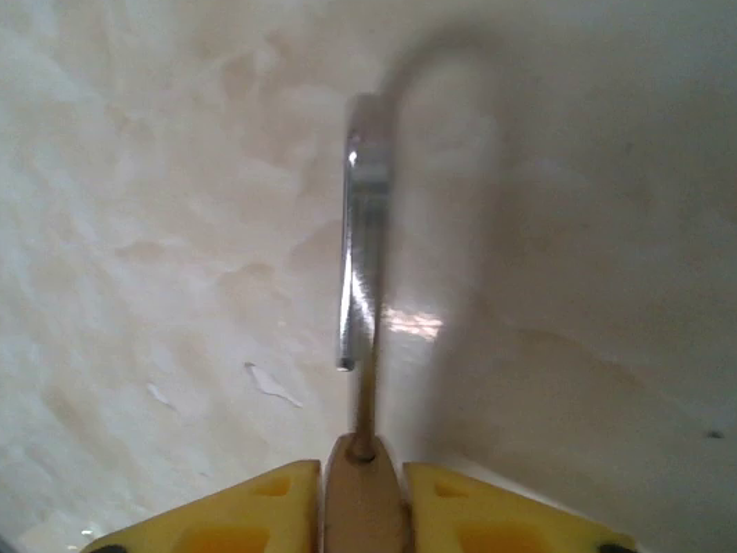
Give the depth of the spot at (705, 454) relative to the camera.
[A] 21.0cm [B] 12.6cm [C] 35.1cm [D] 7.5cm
[D]
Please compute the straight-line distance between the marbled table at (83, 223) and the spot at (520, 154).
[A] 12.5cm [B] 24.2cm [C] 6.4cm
[A]
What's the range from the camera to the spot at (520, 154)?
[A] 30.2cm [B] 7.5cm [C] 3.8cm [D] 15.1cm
[B]
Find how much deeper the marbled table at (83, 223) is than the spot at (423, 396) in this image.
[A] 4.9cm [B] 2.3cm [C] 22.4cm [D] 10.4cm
[A]
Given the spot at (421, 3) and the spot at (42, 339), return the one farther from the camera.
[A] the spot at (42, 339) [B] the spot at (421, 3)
[A]
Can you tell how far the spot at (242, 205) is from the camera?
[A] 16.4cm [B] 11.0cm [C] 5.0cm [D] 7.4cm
[B]
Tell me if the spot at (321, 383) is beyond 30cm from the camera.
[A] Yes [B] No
[B]
